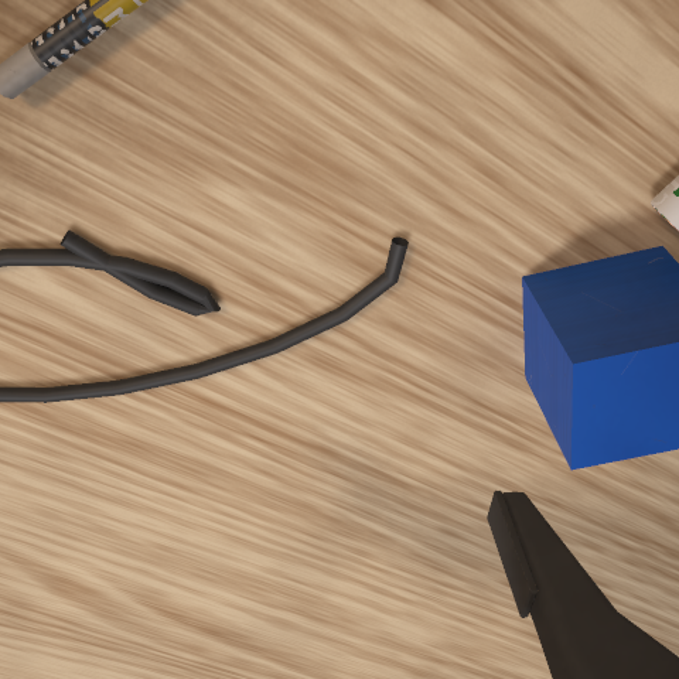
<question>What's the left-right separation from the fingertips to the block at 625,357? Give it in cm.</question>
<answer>Right by 11.7 cm.</answer>
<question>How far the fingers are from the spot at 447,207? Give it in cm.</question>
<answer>14.5 cm.</answer>
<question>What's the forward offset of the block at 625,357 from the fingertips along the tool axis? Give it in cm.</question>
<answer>7.8 cm.</answer>
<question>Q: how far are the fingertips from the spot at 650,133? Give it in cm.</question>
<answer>18.0 cm.</answer>
